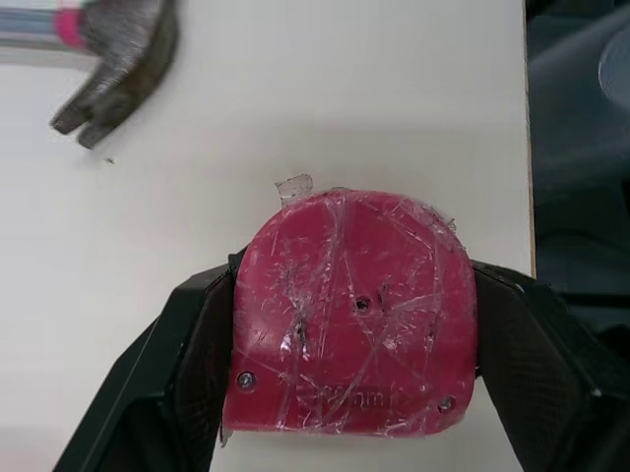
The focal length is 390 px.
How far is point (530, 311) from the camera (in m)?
0.069
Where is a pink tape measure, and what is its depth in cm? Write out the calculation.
Position in the image: (349, 305)
Endpoints: (234, 308), (477, 316)
Size in the image = sqrt((477 - 234)**2 + (316 - 308)**2) = 243 px
Actual size ~ 5.4 cm
Distance = focal length * actual size / size in the image = 390 * 5.4 / 243 = 8.7 cm
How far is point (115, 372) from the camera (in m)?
0.063
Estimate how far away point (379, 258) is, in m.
0.087
